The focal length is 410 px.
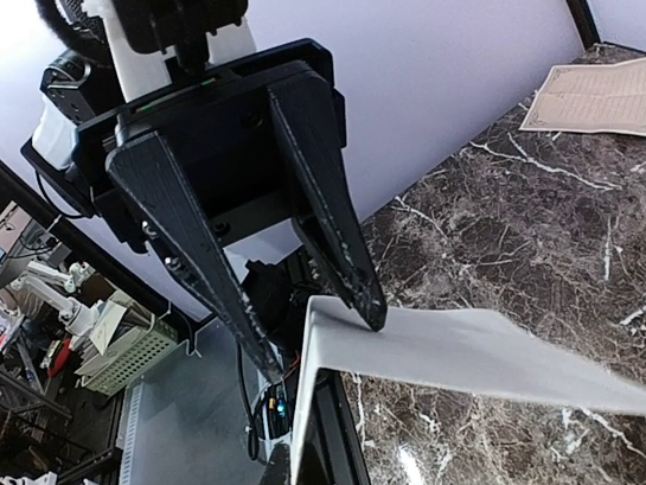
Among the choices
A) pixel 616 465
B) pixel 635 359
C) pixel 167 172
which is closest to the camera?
pixel 167 172

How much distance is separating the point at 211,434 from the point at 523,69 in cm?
82.1

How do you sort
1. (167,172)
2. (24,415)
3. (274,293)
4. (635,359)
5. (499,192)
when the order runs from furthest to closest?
(24,415) > (499,192) > (274,293) > (635,359) > (167,172)

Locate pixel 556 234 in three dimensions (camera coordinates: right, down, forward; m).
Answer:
(0.279, -0.011, 0.432)

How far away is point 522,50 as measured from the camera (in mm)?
627

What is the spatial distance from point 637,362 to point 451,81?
52.3cm

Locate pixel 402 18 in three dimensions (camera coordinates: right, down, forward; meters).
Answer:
(0.131, -0.354, 0.572)

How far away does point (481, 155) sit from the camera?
61.1 centimetres

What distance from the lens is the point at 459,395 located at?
385 millimetres

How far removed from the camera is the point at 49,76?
203mm

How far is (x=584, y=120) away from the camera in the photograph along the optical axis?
0.503 m

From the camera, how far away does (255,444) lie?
19.27 inches

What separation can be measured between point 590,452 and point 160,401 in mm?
711

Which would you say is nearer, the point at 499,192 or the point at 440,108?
the point at 499,192

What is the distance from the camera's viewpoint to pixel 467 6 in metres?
0.576

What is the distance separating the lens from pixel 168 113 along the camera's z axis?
4.67 inches

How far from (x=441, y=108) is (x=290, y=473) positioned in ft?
2.241

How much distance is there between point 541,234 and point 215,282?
45.1 centimetres

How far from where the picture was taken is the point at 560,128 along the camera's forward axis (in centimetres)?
52.9

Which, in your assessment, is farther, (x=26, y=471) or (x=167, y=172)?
(x=26, y=471)

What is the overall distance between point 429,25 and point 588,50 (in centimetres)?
33.0

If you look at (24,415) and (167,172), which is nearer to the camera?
(167,172)

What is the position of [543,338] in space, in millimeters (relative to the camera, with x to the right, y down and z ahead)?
(225, 95, 365)
